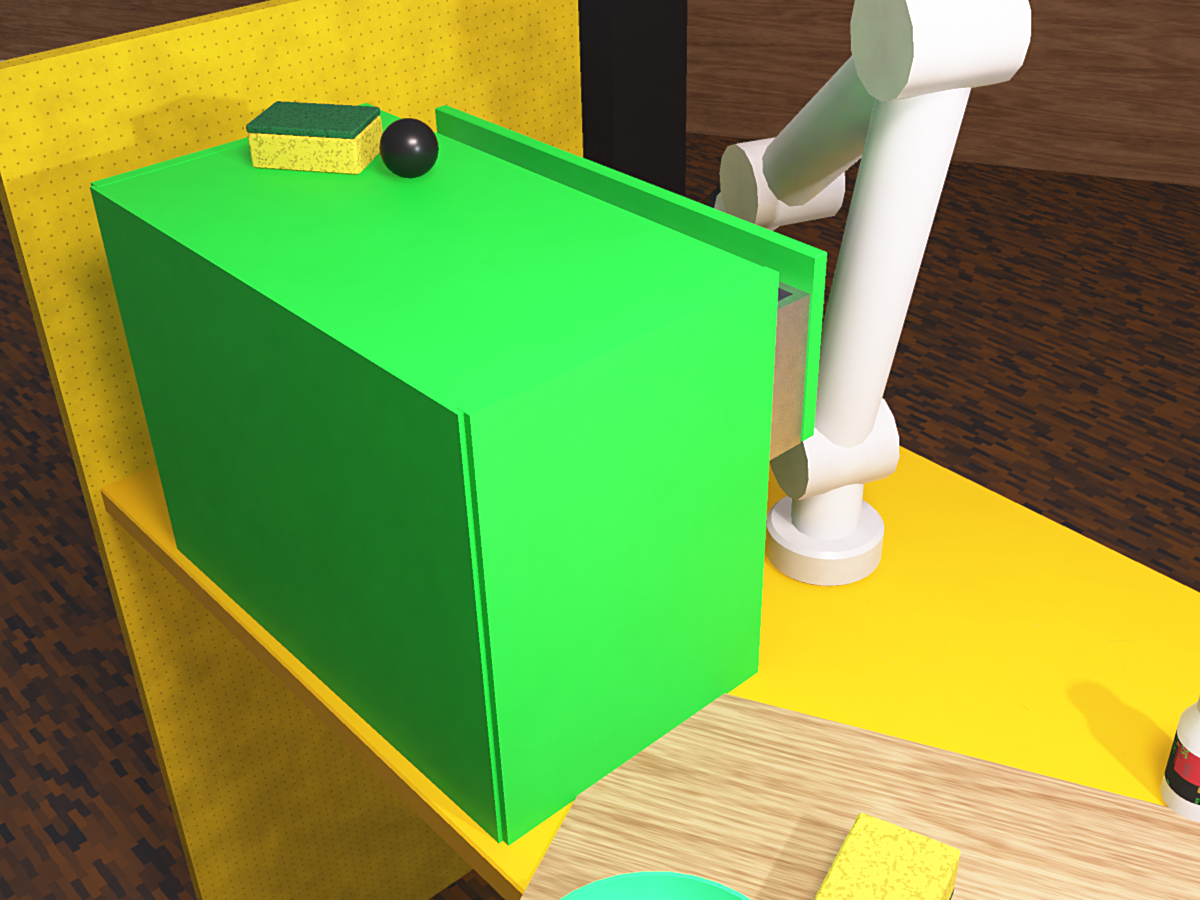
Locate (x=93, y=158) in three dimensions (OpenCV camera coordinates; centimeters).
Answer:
(-42.1, -24.2, 113.8)

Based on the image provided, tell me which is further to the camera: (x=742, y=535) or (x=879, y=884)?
(x=742, y=535)

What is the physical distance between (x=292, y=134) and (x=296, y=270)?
6.83 inches

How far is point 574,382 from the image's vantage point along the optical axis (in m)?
0.77

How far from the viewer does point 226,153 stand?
1.05 meters

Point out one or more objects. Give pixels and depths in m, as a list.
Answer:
- ball (409, 148): 0.973 m

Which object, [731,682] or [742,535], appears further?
[731,682]

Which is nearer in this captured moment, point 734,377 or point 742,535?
point 734,377

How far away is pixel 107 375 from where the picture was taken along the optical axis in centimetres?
122.7

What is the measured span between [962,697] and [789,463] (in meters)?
0.22

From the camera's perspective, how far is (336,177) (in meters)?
1.01

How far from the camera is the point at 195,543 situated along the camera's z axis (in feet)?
3.75

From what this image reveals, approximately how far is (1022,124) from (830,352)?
3.23m

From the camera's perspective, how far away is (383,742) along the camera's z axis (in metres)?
0.98

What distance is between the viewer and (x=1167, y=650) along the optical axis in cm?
104.7

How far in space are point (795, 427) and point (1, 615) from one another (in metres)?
1.88

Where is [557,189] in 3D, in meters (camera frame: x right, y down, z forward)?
(-0.030, -0.186, 0.978)

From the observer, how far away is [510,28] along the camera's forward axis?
137.2 centimetres
